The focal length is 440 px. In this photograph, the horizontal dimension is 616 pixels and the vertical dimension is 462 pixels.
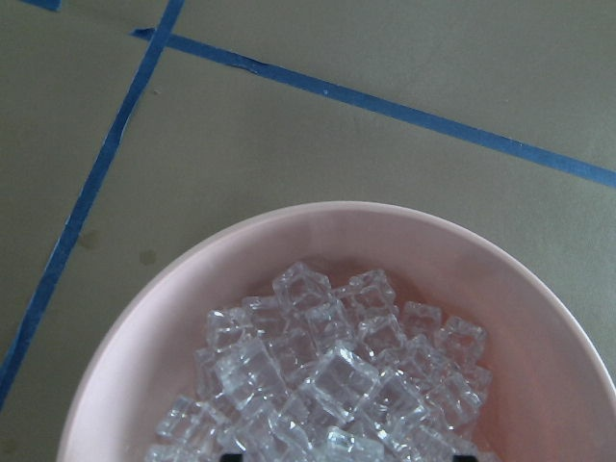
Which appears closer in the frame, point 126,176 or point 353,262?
point 353,262

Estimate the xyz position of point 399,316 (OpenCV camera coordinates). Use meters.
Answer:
(0.045, 0.043, 0.223)

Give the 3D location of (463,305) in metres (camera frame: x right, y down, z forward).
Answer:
(0.073, 0.036, 0.210)

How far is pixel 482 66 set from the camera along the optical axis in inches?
11.50

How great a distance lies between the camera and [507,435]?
0.210 metres

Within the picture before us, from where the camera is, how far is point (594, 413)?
0.167 m

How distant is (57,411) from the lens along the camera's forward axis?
9.65 inches

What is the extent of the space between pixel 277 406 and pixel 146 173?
0.159m

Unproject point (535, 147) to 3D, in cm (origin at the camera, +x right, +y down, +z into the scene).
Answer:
(14.4, -5.2, 28.2)

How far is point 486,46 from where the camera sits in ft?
0.967

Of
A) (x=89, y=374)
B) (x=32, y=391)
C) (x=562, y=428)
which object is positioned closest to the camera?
(x=89, y=374)

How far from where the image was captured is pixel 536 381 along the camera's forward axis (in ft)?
0.630

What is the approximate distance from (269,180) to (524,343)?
0.163m

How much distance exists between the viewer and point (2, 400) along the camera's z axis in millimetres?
246

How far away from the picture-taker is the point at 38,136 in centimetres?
27.6

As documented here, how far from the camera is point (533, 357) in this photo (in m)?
0.189

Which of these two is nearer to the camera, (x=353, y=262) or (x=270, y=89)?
(x=353, y=262)

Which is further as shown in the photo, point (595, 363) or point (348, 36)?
point (348, 36)

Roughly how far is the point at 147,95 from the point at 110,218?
0.266ft

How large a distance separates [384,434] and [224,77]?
22.6 centimetres

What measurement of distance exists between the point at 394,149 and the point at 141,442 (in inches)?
8.26

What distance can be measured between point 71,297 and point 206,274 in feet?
0.387

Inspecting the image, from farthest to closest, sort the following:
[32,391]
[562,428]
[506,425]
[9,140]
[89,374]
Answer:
[9,140], [32,391], [506,425], [562,428], [89,374]
